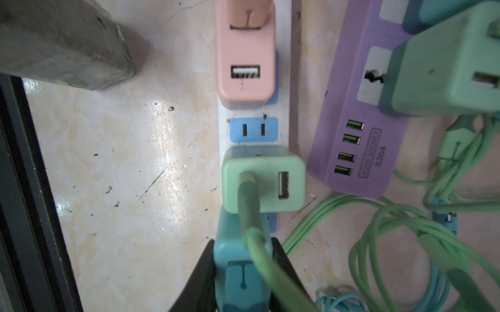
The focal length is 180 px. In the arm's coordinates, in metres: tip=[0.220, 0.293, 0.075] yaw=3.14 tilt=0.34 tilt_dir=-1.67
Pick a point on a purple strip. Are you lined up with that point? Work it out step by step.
Purple strip: pixel (359, 151)
Where the gripper would land: (240, 248)
Gap right in the picture ~ 0.086 m
Gap up in the picture ~ 0.044 m
Picture right, in the arm's axes = (cos(yaw), sin(yaw)) = (cos(3.14), sin(3.14)) = (-1.000, 0.002)
Picture up, in the arm's axes = (-sin(yaw), cos(yaw)) = (-0.002, -1.000)
Move = gap right * picture right + gap up * picture up = 0.086 * (-1.000, 0.002) + 0.044 * (-0.002, -1.000) = (-0.086, -0.044) m
New position = tip + move = (0.220, 0.293) + (-0.086, -0.044) = (0.134, 0.249) m
Distance to move = sqrt((-0.086)**2 + (-0.044)**2) = 0.097 m
Lined up (within 0.02 m)? 0.097 >= 0.02, so no
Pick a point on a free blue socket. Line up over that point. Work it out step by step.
Free blue socket: pixel (254, 129)
Where the gripper would land: (240, 248)
Gap right in the picture ~ 0.011 m
Gap up in the picture ~ 0.059 m
Picture right, in the arm's axes = (cos(yaw), sin(yaw)) = (cos(3.14), sin(3.14)) = (-1.000, 0.002)
Picture up, in the arm's axes = (-sin(yaw), cos(yaw)) = (-0.002, -1.000)
Move = gap right * picture right + gap up * picture up = 0.011 * (-1.000, 0.002) + 0.059 * (-0.002, -1.000) = (-0.011, -0.059) m
New position = tip + move = (0.220, 0.293) + (-0.011, -0.059) = (0.209, 0.234) m
Distance to move = sqrt((-0.011)**2 + (-0.059)**2) = 0.060 m
Lined up to begin with (within 0.02 m)? 0.060 >= 0.02, so no
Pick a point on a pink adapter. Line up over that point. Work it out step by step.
Pink adapter: pixel (245, 67)
Where the gripper would land: (240, 248)
Gap right in the picture ~ 0.002 m
Gap up in the picture ~ 0.084 m
Picture right, in the arm's axes = (cos(yaw), sin(yaw)) = (cos(3.14), sin(3.14)) = (-1.000, 0.002)
Picture up, in the arm's axes = (-sin(yaw), cos(yaw)) = (-0.002, -1.000)
Move = gap right * picture right + gap up * picture up = 0.002 * (-1.000, 0.002) + 0.084 * (-0.002, -1.000) = (-0.002, -0.084) m
New position = tip + move = (0.220, 0.293) + (-0.002, -0.084) = (0.218, 0.209) m
Distance to move = sqrt((-0.002)**2 + (-0.084)**2) = 0.084 m
Lined up to begin with (within 0.02 m)? 0.084 >= 0.02, so no
